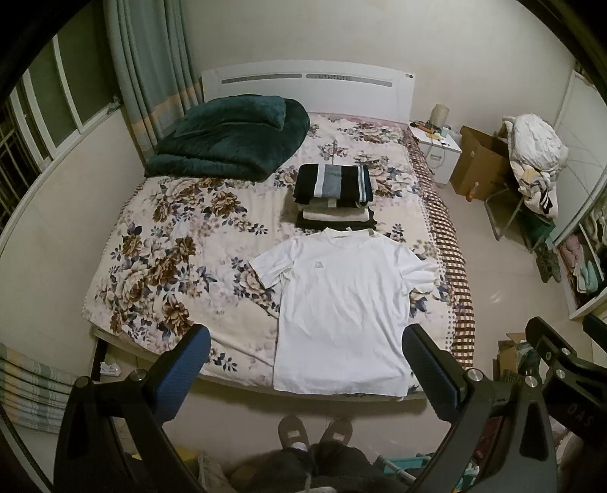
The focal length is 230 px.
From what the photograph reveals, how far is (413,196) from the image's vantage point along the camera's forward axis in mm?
1048

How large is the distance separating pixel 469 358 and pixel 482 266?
3.790 ft

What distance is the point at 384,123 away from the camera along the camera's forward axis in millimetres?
1594

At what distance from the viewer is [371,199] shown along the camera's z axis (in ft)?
2.68

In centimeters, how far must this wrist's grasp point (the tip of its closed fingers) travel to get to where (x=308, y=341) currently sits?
61.4

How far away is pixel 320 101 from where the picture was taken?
1630 mm

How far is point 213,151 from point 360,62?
1408 mm

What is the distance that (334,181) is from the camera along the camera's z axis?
33.94 inches

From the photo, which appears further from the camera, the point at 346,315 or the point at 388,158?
the point at 388,158

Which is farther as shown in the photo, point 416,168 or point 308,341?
point 416,168

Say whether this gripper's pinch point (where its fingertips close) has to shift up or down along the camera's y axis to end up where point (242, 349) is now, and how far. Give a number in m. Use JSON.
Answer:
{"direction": "down", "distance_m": 0.261}

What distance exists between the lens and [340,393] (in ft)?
2.10

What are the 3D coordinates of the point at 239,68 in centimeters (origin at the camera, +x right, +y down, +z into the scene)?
(-54.9, -160.9, 145.4)

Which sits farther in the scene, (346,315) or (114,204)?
(114,204)

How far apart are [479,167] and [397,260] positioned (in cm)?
162.1

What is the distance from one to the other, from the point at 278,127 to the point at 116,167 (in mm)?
1104

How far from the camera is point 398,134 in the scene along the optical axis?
1488 mm

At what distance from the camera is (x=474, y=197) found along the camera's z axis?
5.950ft

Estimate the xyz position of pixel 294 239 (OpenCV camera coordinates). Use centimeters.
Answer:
(-3.1, -6.4, 87.9)

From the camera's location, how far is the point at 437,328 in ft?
2.27

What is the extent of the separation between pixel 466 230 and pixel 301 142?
59.71 inches

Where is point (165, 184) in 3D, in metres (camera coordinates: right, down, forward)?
(-0.766, -0.396, 1.085)

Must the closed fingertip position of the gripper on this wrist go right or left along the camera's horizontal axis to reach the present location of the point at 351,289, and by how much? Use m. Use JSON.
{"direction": "right", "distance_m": 0.164}

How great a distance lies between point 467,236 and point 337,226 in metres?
1.42

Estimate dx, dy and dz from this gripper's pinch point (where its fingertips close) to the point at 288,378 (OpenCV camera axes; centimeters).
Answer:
(-4.3, 34.1, 51.0)
